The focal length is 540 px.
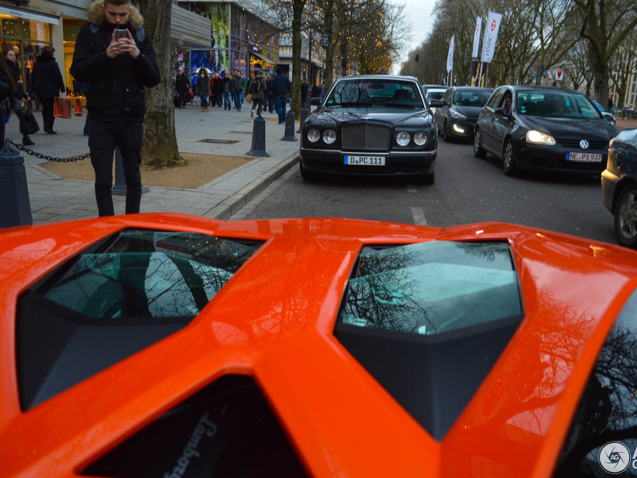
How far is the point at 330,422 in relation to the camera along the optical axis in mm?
916

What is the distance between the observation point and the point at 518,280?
4.82 feet

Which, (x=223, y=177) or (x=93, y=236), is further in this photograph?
(x=223, y=177)

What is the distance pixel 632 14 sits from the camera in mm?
43293

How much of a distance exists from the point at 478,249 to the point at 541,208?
6134 millimetres

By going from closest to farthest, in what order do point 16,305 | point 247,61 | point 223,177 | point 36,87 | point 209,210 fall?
point 16,305 → point 209,210 → point 223,177 → point 36,87 → point 247,61

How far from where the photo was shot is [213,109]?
2855 centimetres

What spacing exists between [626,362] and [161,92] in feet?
29.7

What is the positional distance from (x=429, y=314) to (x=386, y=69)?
7390 centimetres

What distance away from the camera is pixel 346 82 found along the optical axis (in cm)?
965

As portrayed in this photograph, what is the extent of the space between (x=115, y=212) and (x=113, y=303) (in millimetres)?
5049

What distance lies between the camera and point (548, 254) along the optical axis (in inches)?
63.8

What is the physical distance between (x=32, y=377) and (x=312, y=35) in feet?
95.9

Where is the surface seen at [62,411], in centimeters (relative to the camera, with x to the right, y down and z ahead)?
(-46, 31, 97)

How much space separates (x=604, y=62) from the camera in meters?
24.1

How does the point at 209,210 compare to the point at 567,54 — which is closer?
the point at 209,210

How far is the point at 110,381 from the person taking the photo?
3.38 feet

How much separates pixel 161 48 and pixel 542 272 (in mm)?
8653

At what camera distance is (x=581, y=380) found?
1000mm

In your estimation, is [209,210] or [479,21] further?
[479,21]

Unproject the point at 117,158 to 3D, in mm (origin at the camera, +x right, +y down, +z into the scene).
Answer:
(-2760, -1111, 7386)

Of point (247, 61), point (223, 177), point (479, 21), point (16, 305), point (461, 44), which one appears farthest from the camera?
point (461, 44)

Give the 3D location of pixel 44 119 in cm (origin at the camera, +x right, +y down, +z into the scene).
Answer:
(-675, -293, 1327)
